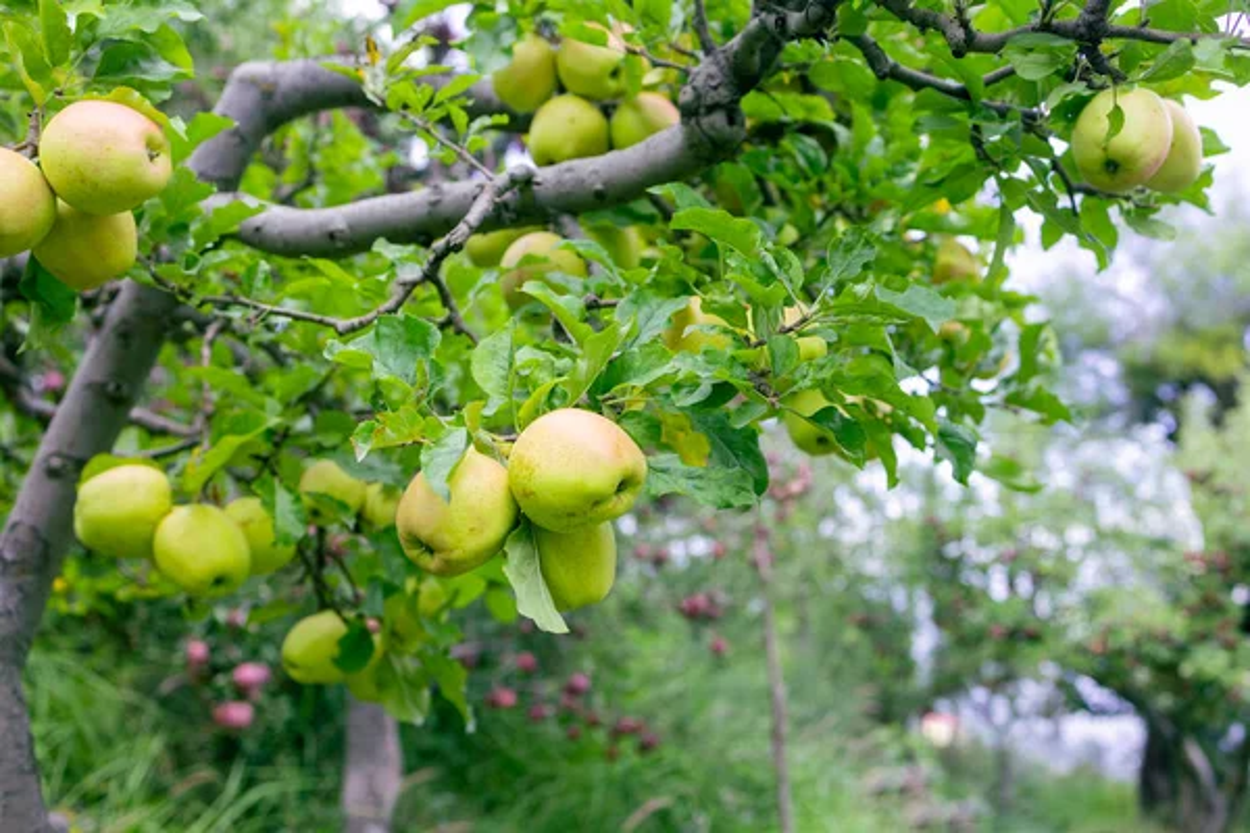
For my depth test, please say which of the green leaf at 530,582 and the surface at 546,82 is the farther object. surface at 546,82
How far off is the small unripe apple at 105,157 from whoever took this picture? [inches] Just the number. 37.1
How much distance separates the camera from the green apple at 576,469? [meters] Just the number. 0.839
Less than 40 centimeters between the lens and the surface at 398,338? no
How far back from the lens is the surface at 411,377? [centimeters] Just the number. 93.7
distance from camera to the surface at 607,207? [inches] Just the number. 47.7
